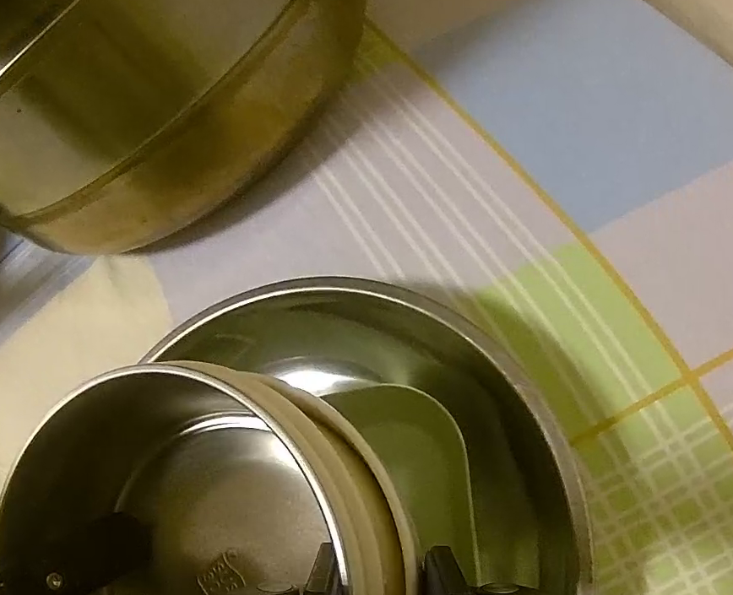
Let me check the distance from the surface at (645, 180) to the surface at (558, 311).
approx. 7.1 cm
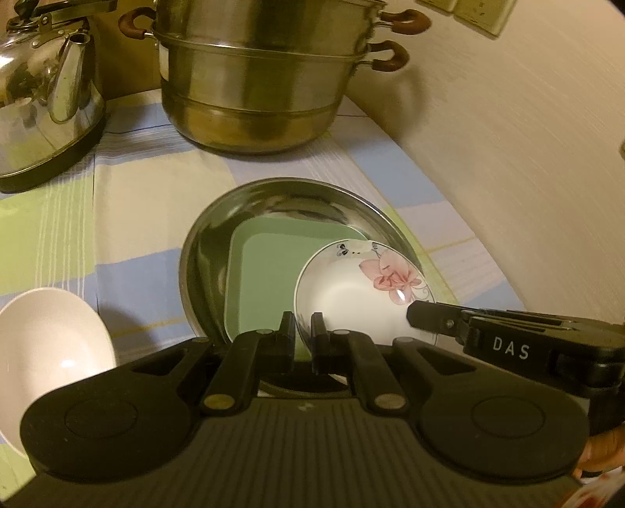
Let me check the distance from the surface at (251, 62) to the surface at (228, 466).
approx. 30.0 cm
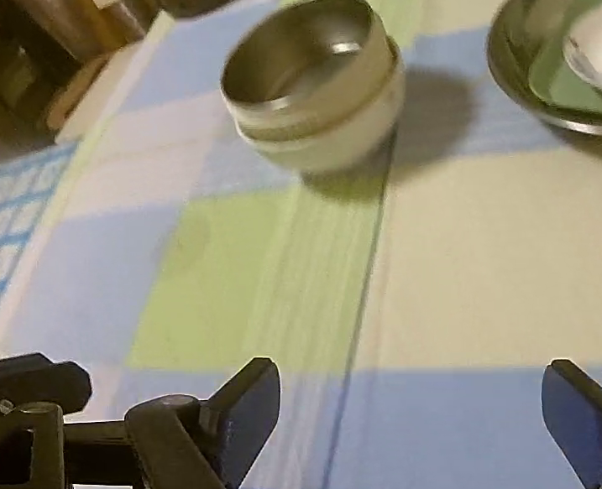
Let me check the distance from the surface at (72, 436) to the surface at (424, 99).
approx. 40.3 cm
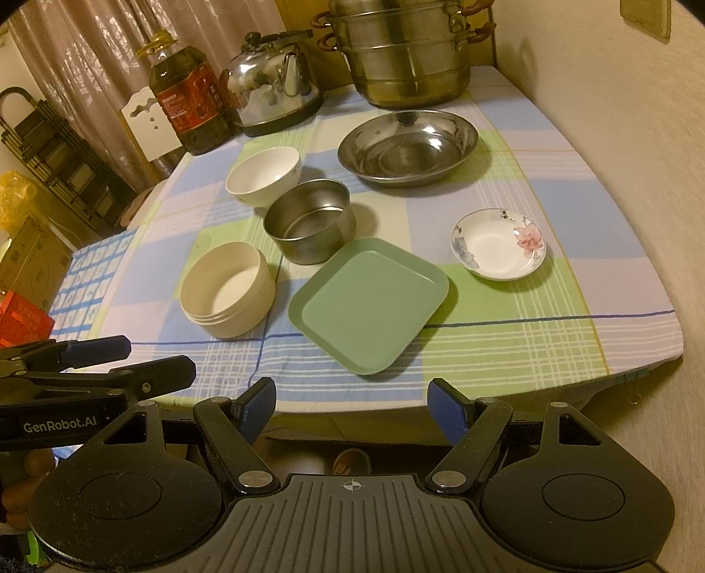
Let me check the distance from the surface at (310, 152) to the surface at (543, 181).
approx. 40.4 cm
